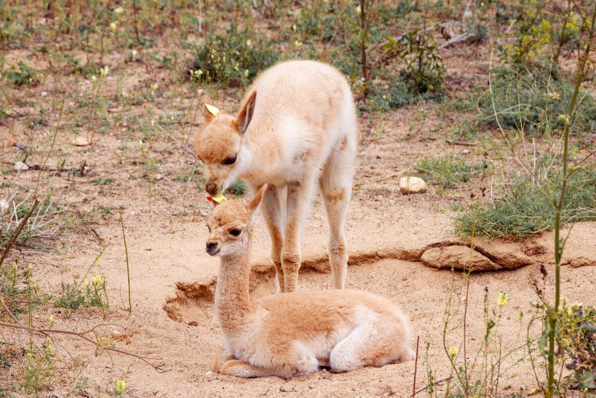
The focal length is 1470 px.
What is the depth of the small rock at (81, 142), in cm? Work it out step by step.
Endpoints: (72, 141), (91, 142)
Real size ≈ 25.8 cm
Size in the image = √((91 − 72)² + (142 − 141)²) = 19 px
Distance from the camera = focal length × real size ÷ size in the image = 1470 × 25.8 ÷ 19 = 1996.1 cm
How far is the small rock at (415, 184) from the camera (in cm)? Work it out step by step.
Endpoints: (398, 186), (426, 184)
Real size ≈ 34.1 cm
Size in the image = √((426 − 398)² + (186 − 184)²) = 28 px
Distance from the camera = focal length × real size ÷ size in the image = 1470 × 34.1 ÷ 28 = 1790.2 cm
